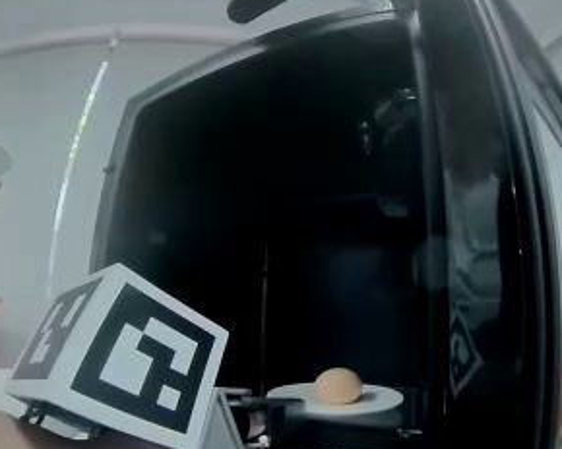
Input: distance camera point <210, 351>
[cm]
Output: roughly 12.6 centimeters
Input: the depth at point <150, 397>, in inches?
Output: roughly 3.8 inches
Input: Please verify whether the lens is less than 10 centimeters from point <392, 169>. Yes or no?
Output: no
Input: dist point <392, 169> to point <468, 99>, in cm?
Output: roughly 15.0 centimeters
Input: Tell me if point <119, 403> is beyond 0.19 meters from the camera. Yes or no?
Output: no
